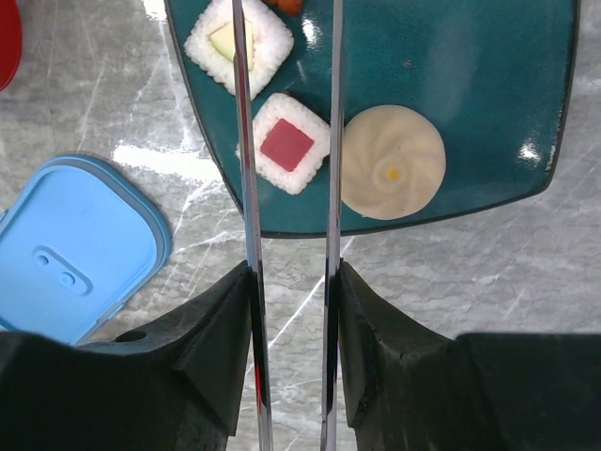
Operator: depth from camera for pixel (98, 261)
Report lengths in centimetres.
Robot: 26.8 centimeters
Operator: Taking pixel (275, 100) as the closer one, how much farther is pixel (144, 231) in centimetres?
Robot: 7.5 centimeters
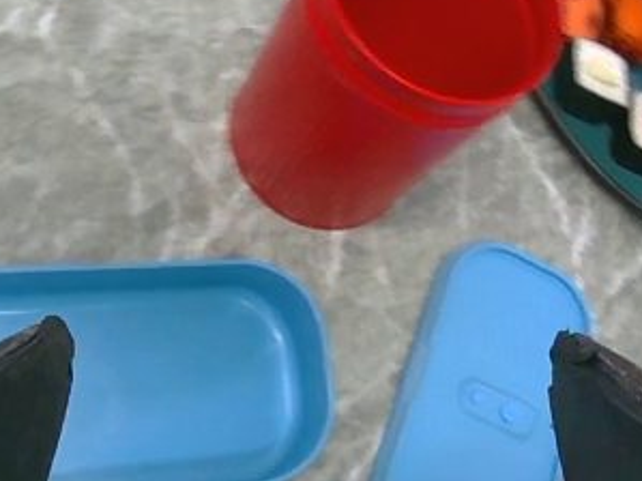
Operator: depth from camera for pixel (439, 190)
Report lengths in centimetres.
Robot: 48.7 centimeters
